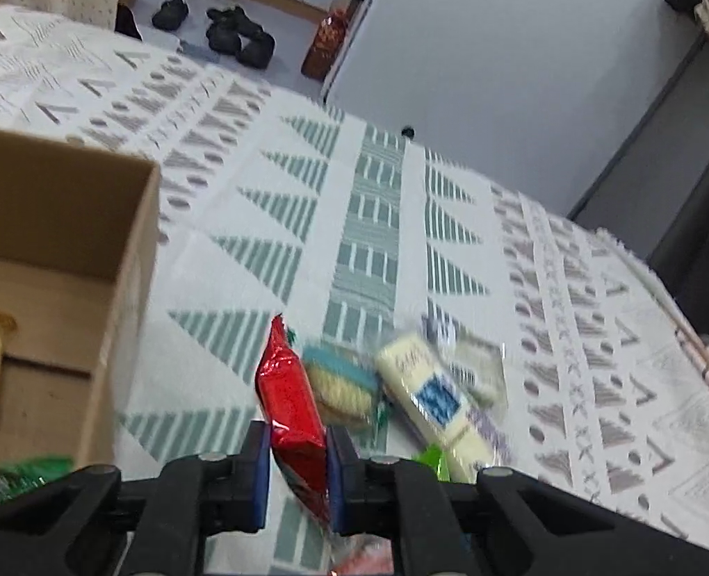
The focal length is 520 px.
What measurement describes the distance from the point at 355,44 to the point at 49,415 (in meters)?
1.513

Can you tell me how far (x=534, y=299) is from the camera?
502 mm

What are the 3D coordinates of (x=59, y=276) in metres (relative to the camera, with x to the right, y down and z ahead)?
(-0.171, -0.008, 0.267)

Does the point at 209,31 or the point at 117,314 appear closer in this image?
the point at 117,314

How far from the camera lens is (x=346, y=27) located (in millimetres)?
1710

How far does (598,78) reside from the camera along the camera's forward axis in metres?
1.384

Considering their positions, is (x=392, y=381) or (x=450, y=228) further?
(x=450, y=228)

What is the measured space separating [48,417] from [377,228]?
33.1cm

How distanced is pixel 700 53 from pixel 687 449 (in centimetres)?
138.7

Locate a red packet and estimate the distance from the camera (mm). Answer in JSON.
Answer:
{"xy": [295, 398], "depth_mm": 141}

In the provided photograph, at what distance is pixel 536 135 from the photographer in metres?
1.545

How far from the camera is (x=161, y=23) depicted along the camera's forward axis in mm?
1668

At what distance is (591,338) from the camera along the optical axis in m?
0.499

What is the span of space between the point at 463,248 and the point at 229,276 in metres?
0.259

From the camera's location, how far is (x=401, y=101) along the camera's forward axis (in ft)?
5.127

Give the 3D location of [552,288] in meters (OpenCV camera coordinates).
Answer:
(0.215, -0.002, 0.533)

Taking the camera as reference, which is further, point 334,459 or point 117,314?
point 117,314

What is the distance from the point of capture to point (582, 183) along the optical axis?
1616mm
